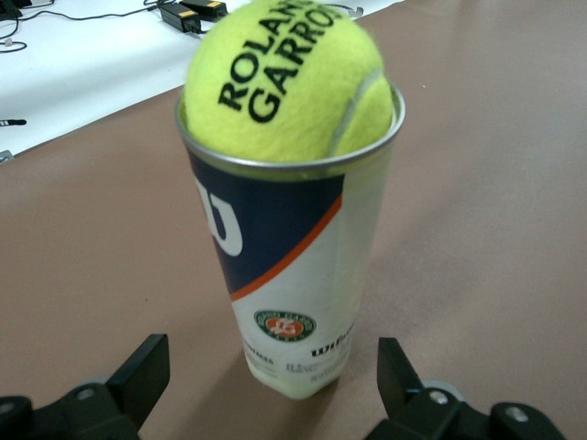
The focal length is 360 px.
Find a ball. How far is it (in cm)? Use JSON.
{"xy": [285, 82], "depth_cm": 9.7}
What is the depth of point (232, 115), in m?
0.100
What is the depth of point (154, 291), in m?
0.308
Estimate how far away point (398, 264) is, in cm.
32.3
